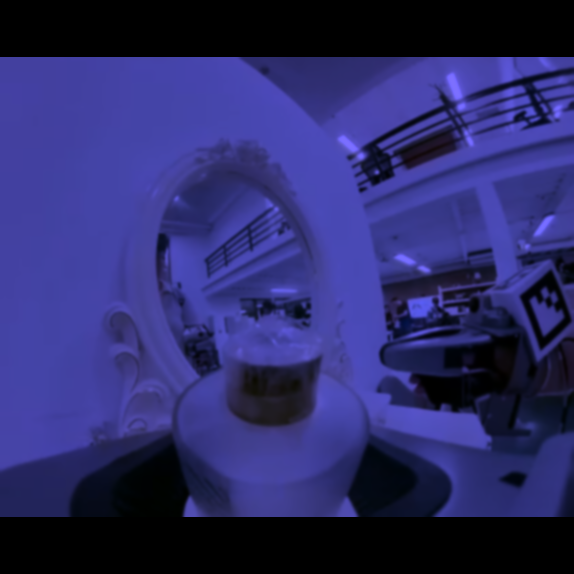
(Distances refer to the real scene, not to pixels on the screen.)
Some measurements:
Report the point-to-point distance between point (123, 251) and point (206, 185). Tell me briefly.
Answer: Straight line: 24.9 cm.
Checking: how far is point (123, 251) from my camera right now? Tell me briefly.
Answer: Close to 28.2 cm.
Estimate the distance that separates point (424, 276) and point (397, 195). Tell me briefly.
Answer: Approximately 398.2 cm.
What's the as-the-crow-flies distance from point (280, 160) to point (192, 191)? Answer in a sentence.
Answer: I'd say 35.2 cm.
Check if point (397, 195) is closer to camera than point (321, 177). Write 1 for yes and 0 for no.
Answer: 0
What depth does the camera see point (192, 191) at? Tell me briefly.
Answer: Estimated at 41.0 cm.
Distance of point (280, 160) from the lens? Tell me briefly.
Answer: Maybe 63.6 cm.
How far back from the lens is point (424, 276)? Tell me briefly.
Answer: About 567.3 cm from the camera.
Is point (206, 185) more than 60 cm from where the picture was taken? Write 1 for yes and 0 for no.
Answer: 0
